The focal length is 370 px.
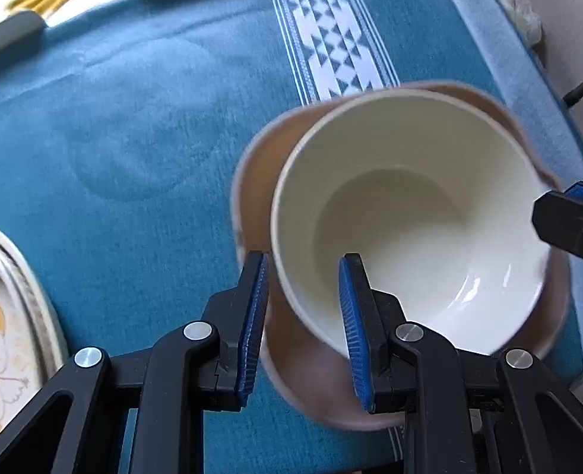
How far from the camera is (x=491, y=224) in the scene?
138 millimetres

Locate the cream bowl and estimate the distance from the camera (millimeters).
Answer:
[415, 223], 149 millimeters

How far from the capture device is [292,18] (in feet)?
0.775

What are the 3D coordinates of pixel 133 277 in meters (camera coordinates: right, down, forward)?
(-0.097, 0.028, 0.213)

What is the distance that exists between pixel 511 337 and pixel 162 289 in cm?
18.4

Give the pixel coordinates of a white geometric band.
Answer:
[335,26]

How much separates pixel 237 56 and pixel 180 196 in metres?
0.107

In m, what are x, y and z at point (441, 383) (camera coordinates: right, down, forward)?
(0.029, 0.030, 0.064)

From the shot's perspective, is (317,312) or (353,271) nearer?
(353,271)

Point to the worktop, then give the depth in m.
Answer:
(126, 103), 0.233 m

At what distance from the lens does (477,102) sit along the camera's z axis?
15.1 centimetres

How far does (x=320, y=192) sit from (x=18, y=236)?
0.237 metres

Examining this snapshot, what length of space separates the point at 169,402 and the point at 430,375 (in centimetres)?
5.0

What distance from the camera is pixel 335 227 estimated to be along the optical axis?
0.469ft

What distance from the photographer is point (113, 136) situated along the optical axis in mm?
229

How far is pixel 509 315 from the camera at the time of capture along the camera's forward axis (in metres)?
0.122

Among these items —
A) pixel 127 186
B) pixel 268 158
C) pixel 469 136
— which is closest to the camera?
pixel 469 136

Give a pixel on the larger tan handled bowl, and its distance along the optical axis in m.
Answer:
(304, 377), 0.143 m

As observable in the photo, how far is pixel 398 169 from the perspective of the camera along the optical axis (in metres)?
0.146

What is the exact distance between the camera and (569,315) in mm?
190

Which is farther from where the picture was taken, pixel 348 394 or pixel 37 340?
pixel 37 340
